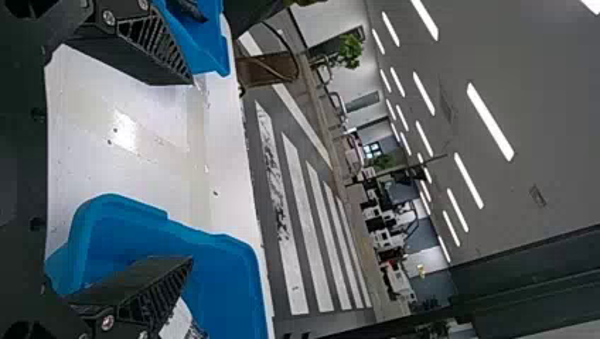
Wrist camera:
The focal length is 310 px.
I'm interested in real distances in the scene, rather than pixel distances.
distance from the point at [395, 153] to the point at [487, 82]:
394 cm
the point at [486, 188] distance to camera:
540 cm
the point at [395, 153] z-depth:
782 cm
